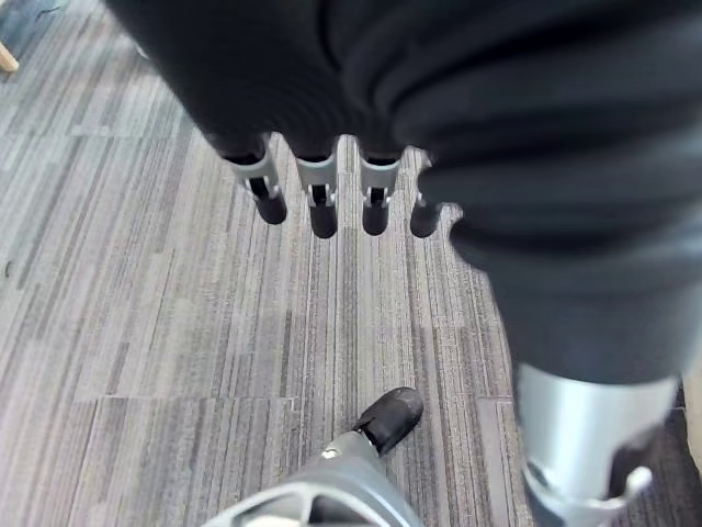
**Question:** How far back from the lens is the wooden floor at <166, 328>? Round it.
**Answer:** 55 centimeters

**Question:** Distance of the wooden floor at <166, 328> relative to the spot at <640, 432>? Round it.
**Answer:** 62 centimeters

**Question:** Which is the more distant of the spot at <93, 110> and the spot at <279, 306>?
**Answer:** The spot at <93, 110>

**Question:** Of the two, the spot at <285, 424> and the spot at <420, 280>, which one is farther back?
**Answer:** The spot at <420, 280>

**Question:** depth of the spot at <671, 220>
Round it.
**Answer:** 5 centimeters

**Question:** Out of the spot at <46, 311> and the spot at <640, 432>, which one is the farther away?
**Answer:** The spot at <46, 311>

